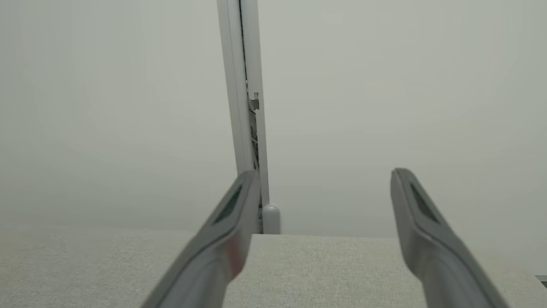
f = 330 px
Tell which is farther away: point (74, 186) or point (178, 102). -> Point (74, 186)
Which one is closer up, point (151, 3) or point (332, 279)? -> Point (332, 279)
Measure the straight-line distance from point (466, 183) to point (74, 186). (in cm) -> 86.6 centimeters
What's the depth to point (15, 26), in cm? -> 65.2 centimeters
